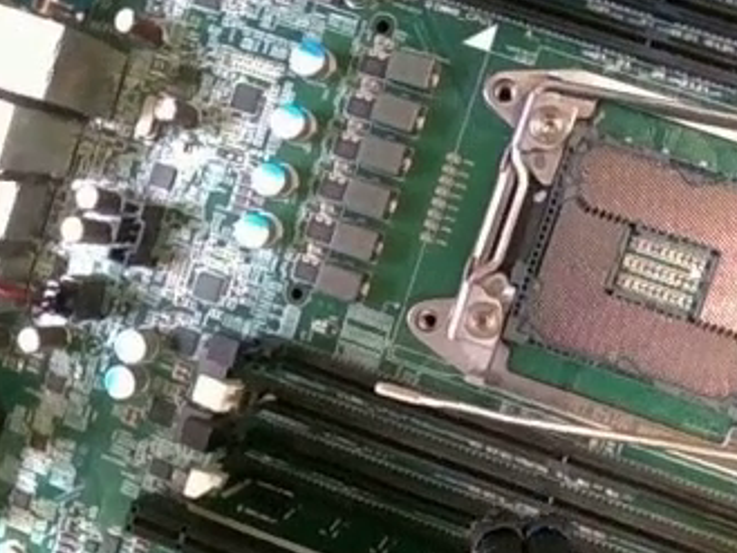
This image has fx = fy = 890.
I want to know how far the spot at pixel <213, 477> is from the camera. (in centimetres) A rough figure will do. approximately 20 cm
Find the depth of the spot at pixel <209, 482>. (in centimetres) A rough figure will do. approximately 20 cm
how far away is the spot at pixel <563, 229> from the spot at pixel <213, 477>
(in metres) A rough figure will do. approximately 0.10 m
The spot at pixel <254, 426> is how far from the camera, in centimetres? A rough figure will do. approximately 21 cm
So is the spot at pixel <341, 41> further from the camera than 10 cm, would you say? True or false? true
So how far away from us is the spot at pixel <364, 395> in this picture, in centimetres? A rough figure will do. approximately 21 cm
